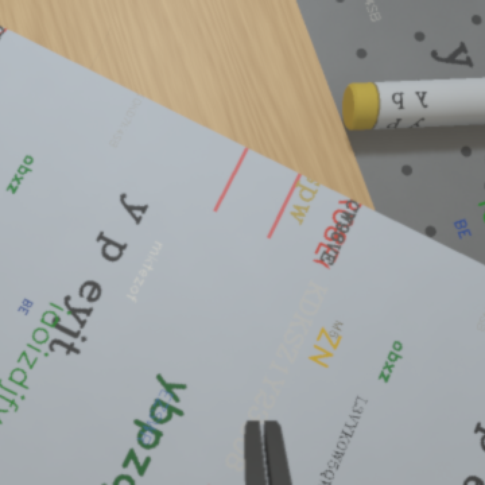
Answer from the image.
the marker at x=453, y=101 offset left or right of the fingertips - Right 0.078 meters.
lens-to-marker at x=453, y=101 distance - 0.205 meters.
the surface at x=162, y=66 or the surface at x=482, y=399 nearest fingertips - The surface at x=482, y=399.
